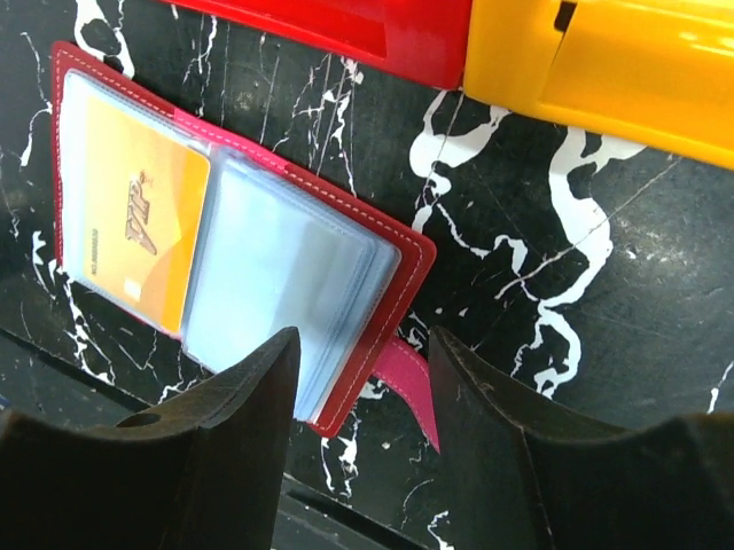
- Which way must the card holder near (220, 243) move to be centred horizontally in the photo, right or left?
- Right.
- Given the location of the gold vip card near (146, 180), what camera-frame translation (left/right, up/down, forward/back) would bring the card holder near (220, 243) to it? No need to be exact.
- Left: 3 cm, up: 2 cm, forward: 0 cm.
